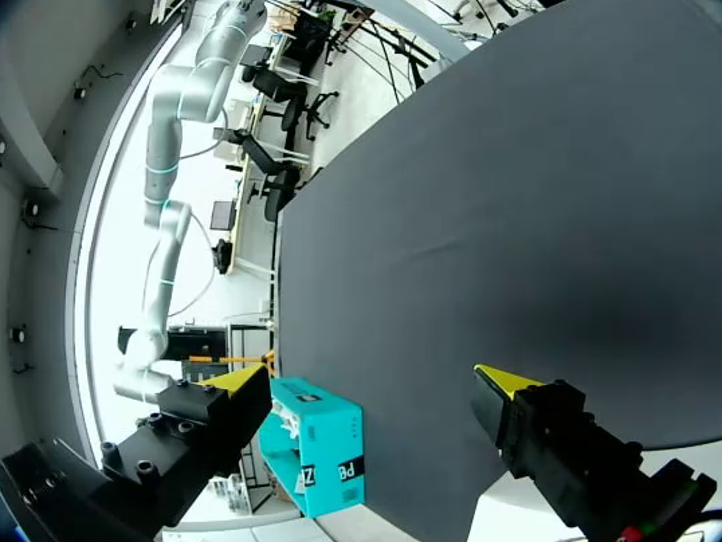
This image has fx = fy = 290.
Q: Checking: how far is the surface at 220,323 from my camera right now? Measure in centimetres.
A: About 290.7 cm.
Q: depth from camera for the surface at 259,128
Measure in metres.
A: About 3.421 m.
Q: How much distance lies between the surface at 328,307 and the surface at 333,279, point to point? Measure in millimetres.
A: About 79 mm.
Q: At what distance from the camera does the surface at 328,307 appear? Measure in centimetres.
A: About 76.4 cm.
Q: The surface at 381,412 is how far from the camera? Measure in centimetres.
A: About 53.6 cm.
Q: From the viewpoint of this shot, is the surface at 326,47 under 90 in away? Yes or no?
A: No.
